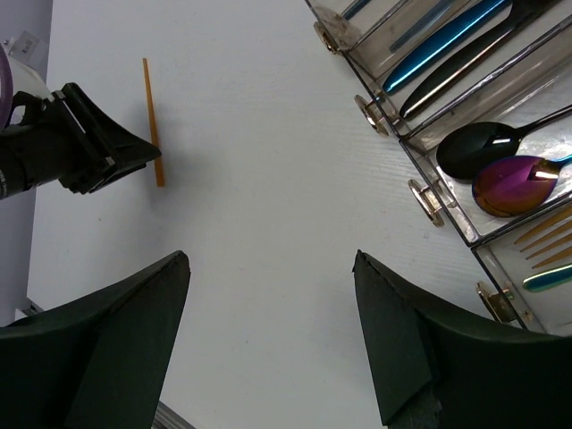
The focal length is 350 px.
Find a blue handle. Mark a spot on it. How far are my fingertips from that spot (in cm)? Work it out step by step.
Where the fingertips would meet: pixel (271, 258), depth ~ 14.9 cm
Blue handle: pixel (447, 43), depth ~ 26.5 cm
Forward = object depth - fingertip depth = 26.5 - 14.9 = 11.6 cm
Right of the fingertips ~ 13.0 cm
Down from the fingertips ~ -15.2 cm
Straight-line distance = sqrt(forward**2 + right**2 + down**2) = sqrt(11.6**2 + 13.0**2 + (-15.2)**2) = 23.1 cm
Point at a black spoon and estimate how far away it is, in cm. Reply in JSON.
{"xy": [474, 147], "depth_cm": 23.9}
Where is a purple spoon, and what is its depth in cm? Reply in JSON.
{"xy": [514, 183], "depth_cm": 22.1}
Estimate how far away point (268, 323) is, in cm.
36.3
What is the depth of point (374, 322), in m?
0.116
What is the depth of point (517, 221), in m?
0.230
